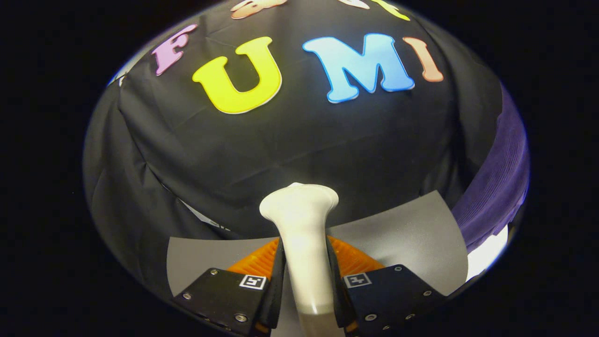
Seen from the camera, of point [290, 158] and the grey desk at [412, 234] the further one is point [290, 158].
The garment steamer at [302, 234] appears at a camera distance of 127 millimetres.
The camera depth at point [383, 222] is 157 millimetres.
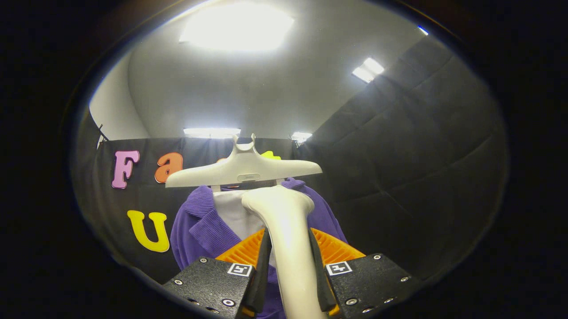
Seen from the camera, of point [278, 72] and the purple jacket at [195, 230] the further one is point [278, 72].
Point [237, 95] appears at a camera distance of 1869 millimetres.
The camera depth at point [259, 175] is 304 millimetres.
